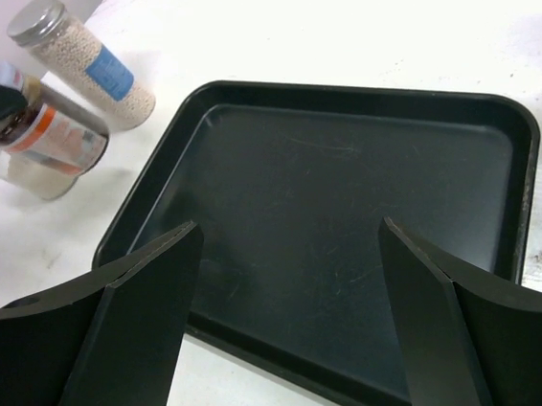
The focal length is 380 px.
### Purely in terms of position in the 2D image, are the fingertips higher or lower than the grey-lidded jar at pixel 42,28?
lower

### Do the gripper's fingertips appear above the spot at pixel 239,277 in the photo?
yes

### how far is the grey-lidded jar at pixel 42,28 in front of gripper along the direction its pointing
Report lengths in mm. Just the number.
253

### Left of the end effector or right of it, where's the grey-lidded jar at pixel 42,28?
left

